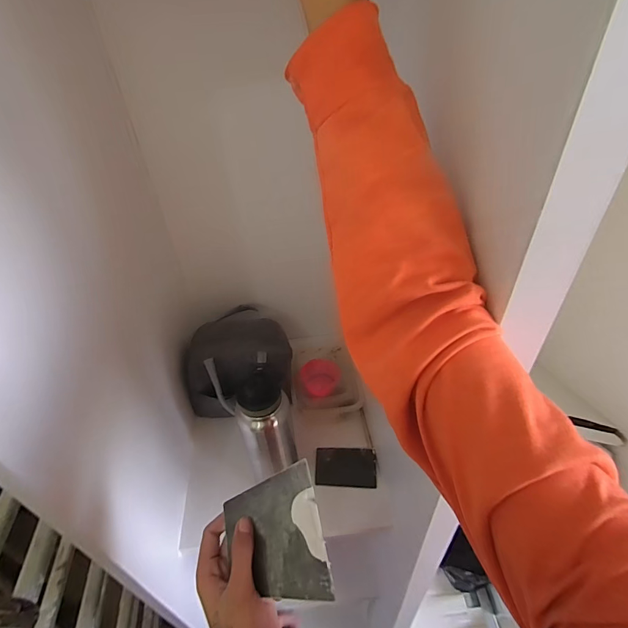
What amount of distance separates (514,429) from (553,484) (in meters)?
0.027

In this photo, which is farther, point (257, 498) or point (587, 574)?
point (257, 498)

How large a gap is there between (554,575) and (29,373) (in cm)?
38.9

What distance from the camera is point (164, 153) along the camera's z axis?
0.664 meters

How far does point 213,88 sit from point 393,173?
593mm

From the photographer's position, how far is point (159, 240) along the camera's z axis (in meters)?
0.720

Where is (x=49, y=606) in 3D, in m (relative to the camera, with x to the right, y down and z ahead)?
(-0.492, 0.540, 0.662)

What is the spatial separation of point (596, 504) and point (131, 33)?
760 mm

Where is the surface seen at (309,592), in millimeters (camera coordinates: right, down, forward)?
(-5, 233, 313)

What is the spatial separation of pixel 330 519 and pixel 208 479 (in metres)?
0.243

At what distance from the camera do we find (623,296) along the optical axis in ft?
2.123

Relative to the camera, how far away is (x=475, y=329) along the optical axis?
220 mm

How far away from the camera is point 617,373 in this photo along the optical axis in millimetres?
672

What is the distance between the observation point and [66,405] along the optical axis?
35.2cm

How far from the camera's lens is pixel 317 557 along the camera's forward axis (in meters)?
0.319

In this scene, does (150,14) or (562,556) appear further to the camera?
(150,14)

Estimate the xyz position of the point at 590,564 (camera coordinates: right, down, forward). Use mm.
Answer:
(116, 106, 164)

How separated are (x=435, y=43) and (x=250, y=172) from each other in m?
0.568

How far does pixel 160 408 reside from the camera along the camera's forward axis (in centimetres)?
58.7

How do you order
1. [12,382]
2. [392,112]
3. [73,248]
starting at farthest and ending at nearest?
[73,248] → [12,382] → [392,112]

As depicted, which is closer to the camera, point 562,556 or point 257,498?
point 562,556

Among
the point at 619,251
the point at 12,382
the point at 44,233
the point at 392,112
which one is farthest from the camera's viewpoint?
the point at 619,251

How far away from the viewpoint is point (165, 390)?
0.622 meters
